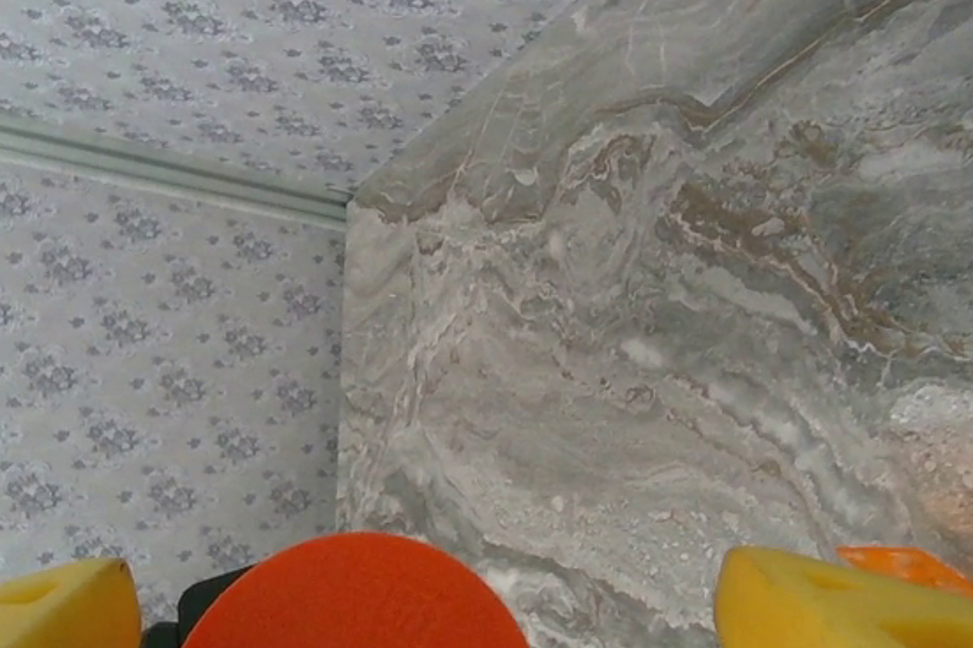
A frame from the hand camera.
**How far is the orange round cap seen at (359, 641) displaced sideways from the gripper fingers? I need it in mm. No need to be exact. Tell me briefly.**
9 millimeters left, approximately.

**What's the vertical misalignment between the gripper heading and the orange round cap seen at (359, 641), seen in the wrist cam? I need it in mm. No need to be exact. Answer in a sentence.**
Go 6 millimeters down.

